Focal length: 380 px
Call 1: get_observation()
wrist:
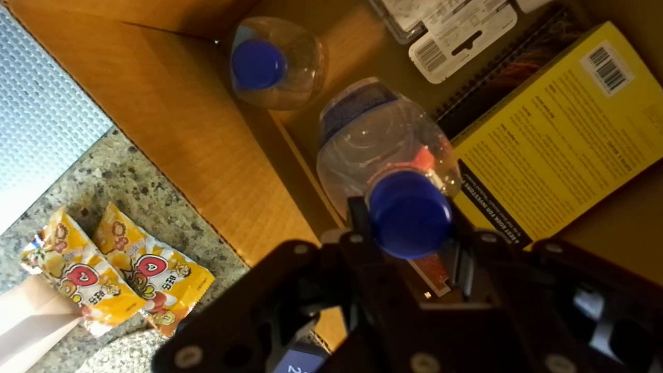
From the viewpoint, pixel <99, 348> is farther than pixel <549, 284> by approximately 270 mm.
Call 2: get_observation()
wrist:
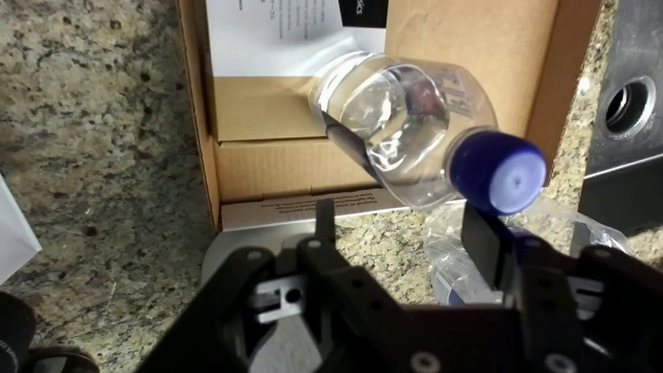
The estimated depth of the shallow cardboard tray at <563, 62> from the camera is 349 mm.
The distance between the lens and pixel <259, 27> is 256 mm.
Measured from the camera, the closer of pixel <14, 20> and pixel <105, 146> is pixel <14, 20>.
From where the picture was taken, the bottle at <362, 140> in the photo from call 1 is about 182 mm away.
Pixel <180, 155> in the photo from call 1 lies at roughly 194 mm from the camera.
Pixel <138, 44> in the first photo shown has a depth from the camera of 237 mm.
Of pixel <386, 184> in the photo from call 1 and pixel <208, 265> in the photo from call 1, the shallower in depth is pixel <386, 184> in the photo from call 1.
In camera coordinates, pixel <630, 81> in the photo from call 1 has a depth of 347 mm.
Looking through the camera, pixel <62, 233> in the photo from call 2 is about 302 mm away.
